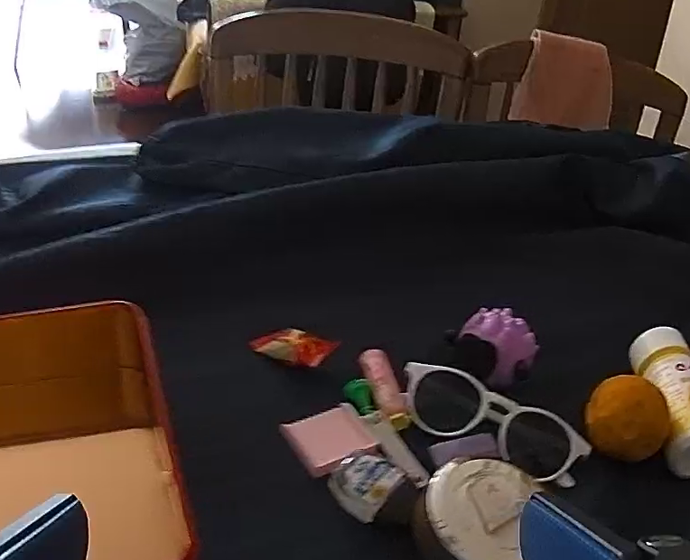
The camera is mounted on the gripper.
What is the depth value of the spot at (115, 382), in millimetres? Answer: That's 391 millimetres.
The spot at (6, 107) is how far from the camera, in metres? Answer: It's 2.705 metres away.
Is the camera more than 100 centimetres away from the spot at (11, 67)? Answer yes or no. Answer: Yes.
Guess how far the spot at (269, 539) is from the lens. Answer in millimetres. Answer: I'd estimate 329 millimetres.
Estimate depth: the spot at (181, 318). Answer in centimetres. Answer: Close to 46.1 centimetres.
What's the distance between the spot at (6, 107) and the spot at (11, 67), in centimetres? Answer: Roughly 60.1 centimetres in a straight line.
